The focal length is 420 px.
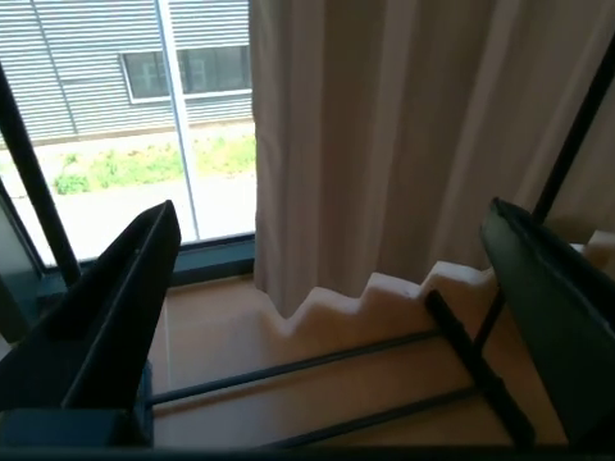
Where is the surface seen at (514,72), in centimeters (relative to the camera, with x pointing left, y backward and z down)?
(-44.0, -88.3, -33.6)

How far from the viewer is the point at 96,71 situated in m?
0.886

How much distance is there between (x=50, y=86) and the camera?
2.895ft

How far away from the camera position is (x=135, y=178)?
1.046 meters

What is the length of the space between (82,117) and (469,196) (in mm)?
959

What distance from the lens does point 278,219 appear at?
2.958 ft

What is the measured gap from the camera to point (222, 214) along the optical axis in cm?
117.0

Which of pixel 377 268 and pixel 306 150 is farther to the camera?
pixel 377 268

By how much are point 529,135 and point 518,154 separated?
5.1 cm

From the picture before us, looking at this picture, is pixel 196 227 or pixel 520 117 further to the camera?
pixel 196 227

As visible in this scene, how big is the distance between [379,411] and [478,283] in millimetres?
526

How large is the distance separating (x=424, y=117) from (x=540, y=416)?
0.703m

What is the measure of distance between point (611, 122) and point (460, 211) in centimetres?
39.3

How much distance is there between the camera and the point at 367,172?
0.870 m

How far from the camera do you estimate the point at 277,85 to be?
74.1cm

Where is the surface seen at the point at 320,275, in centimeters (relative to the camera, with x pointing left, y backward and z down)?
(-3.6, -110.5, 12.1)

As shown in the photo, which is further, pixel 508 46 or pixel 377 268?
pixel 377 268

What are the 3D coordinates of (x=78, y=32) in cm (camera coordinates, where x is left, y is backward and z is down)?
(46.7, -83.8, -40.5)

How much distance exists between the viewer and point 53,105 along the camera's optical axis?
90.5cm

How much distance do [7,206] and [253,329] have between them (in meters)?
0.664

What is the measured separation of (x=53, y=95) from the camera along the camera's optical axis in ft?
2.931
